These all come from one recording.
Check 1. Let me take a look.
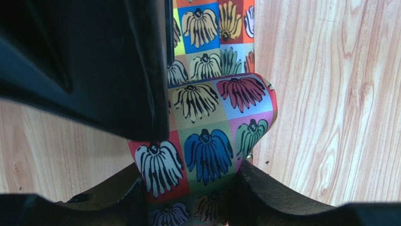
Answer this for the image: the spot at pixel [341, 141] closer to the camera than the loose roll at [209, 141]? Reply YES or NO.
NO
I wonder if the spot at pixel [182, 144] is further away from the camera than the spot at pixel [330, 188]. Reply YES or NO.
NO
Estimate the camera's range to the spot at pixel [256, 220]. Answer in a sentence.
It's 6.9 cm away.
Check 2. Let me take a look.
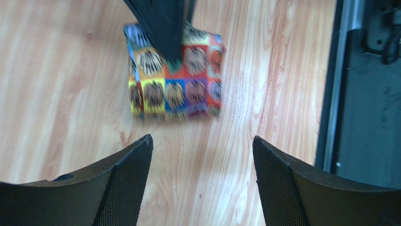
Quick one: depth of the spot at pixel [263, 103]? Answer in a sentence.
I'd say 22.1 cm.
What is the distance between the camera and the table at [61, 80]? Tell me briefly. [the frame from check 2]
About 19.9 cm from the camera.
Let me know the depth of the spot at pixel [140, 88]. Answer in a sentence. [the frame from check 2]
It's roughly 15.9 cm from the lens.
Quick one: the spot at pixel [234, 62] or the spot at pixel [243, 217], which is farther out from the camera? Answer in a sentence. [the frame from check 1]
It's the spot at pixel [234, 62].
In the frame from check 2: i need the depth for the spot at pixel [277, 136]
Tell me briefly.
22.1 cm, roughly.
